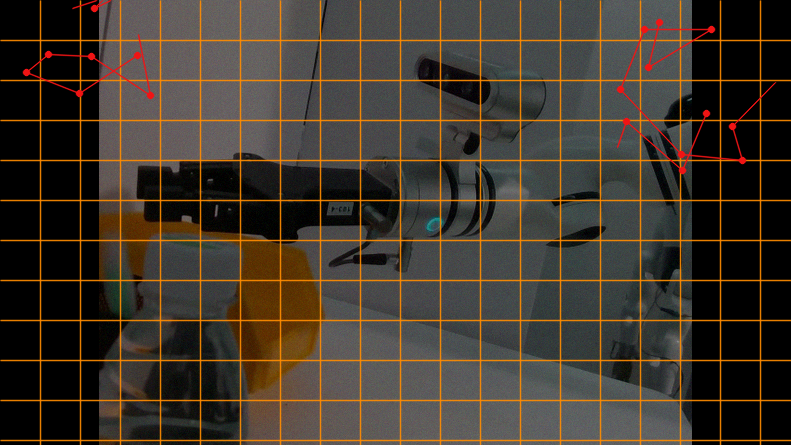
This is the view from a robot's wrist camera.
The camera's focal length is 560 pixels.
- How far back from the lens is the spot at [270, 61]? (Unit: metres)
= 0.773
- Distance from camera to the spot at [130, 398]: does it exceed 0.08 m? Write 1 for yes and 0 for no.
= 1
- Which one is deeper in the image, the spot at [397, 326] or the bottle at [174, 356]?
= spot at [397, 326]
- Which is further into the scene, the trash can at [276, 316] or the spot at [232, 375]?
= trash can at [276, 316]
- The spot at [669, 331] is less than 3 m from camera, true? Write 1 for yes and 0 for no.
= 1
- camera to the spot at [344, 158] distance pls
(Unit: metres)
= 0.895
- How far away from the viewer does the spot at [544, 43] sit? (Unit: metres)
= 0.815
